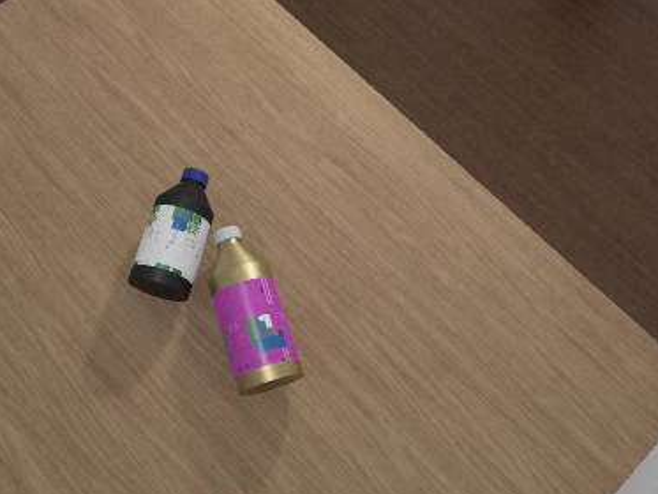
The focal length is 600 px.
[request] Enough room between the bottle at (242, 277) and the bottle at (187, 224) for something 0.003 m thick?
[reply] Yes.
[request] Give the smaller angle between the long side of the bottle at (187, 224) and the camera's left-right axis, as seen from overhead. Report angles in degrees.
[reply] 77°.
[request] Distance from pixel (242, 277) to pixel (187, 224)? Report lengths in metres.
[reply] 0.084 m.
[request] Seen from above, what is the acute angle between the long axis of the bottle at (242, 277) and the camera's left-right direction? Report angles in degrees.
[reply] 71°.
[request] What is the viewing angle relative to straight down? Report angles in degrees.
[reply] 22°.
